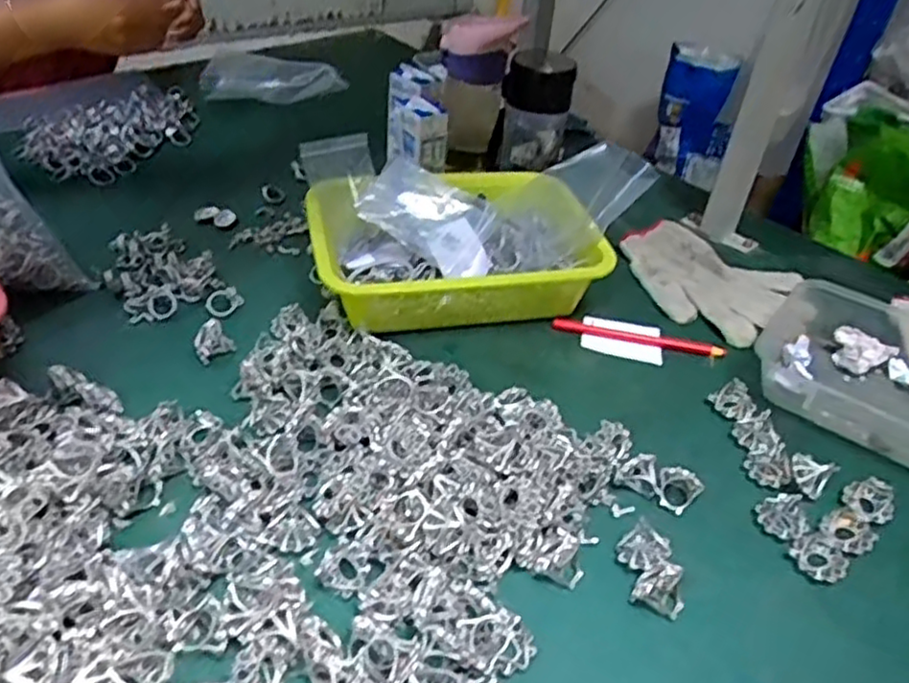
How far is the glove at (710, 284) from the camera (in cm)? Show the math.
Endpoints: (619, 242), (778, 309)
Actual size ≈ 18.0 cm
Size in pixels = √((778 − 619)² + (309 − 242)²) = 173 px
Focal length ≈ 720 px
Distance from the camera = focal length × actual size ÷ size in pixels = 720 × 18.0 ÷ 173 = 74.9 cm
